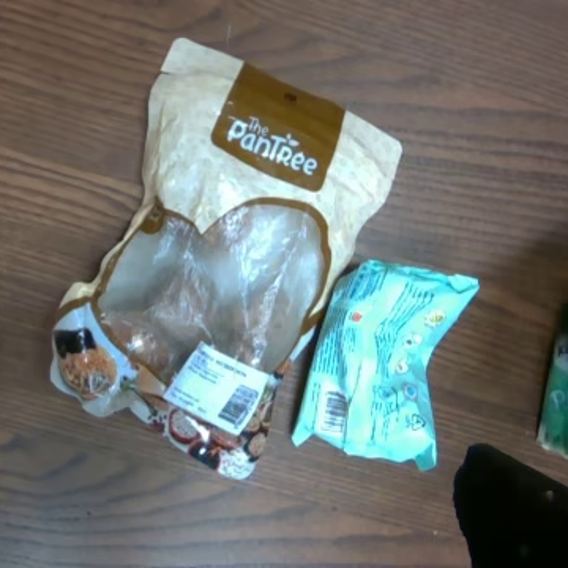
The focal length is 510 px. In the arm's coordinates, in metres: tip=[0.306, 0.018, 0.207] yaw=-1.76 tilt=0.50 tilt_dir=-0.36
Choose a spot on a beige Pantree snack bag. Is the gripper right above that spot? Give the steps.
Beige Pantree snack bag: pixel (182, 332)
Going straight down, the gripper lands at: (175, 360)
Error right in the image: about 0.003 m
Error up in the image: about 0.016 m
Image right, in the arm's axes = (cos(yaw), sin(yaw)) = (cos(-1.76), sin(-1.76)) = (-0.188, -0.982)
Image up, in the arm's axes = (-sin(yaw), cos(yaw)) = (0.982, -0.188)
Move = error right * image right + error up * image up = 0.003 * (-0.188, -0.982) + 0.016 * (0.982, -0.188) = (0.015, -0.006) m
Goal = tip + move = (0.306, 0.018) + (0.015, -0.006) = (0.321, 0.012) m
Length of the move = sqrt(0.015^2 + (-0.006)^2) = 0.016 m
Lined up (within 0.02 m)? 0.016 < 0.02, so yes
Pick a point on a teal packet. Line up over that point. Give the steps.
Teal packet: pixel (395, 308)
Going straight down, the gripper lands at: (175, 360)
Error right in the image: about 0.122 m
Error up in the image: about 0.029 m
Image right, in the arm's axes = (cos(yaw), sin(yaw)) = (cos(-1.76), sin(-1.76)) = (-0.188, -0.982)
Image up, in the arm's axes = (-sin(yaw), cos(yaw)) = (0.982, -0.188)
Move = error right * image right + error up * image up = 0.122 * (-0.188, -0.982) + 0.029 * (0.982, -0.188) = (0.006, -0.125) m
Goal = tip + move = (0.306, 0.018) + (0.006, -0.125) = (0.312, -0.107) m
Length of the move = sqrt(0.006^2 + (-0.125)^2) = 0.125 m
Already lined up (within 0.02 m)? 0.125 >= 0.02, so no
